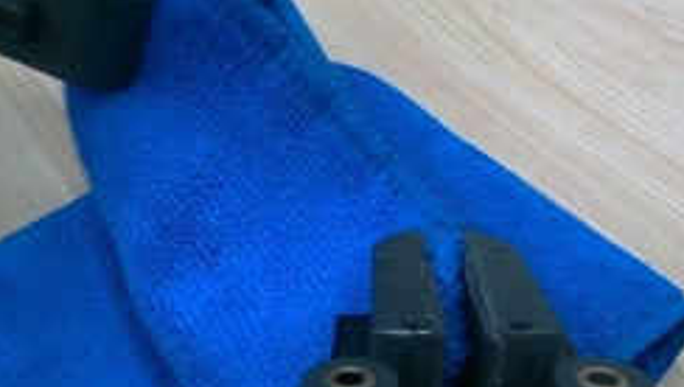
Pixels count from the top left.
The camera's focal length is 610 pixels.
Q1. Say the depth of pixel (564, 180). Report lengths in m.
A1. About 0.190 metres.

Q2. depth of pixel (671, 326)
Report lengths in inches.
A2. About 4.3 inches.

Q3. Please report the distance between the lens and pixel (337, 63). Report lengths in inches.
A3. About 8.9 inches.

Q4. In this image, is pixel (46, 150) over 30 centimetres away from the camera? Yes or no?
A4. No.

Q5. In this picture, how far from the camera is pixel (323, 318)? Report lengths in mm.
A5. About 107 millimetres.

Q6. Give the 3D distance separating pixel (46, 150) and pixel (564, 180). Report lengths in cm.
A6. About 17.8 centimetres.

